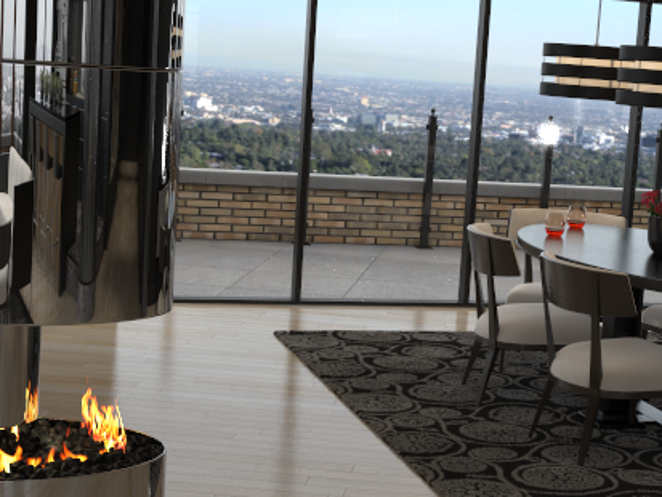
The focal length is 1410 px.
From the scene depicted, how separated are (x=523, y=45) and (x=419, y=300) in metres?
1.75

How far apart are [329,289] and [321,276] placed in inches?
3.9

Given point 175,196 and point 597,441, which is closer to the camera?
point 175,196

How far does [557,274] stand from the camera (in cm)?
557

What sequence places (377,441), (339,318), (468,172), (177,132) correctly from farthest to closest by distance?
(468,172)
(339,318)
(377,441)
(177,132)

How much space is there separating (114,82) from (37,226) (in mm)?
370

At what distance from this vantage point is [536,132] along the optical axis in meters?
9.02

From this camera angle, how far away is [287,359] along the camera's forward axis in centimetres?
720

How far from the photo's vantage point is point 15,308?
128 inches

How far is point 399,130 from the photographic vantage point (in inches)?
347

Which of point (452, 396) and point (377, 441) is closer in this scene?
point (377, 441)

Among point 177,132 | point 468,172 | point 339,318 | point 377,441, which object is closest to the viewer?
point 177,132

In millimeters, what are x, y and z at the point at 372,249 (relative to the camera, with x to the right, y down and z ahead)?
(265, 6, 8887)

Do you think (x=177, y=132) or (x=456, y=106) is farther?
(x=456, y=106)

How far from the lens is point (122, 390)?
6403 mm

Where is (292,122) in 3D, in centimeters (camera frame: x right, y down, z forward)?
(-23, -76, 865)

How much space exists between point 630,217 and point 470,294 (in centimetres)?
119

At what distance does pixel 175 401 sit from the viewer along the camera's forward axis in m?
6.25

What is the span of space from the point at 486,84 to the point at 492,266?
2.86 meters

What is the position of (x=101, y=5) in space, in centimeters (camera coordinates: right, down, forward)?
(-51, -54, 324)

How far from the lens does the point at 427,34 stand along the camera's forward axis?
876cm

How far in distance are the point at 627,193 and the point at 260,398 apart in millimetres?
3769

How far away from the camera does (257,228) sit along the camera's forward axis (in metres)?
8.70
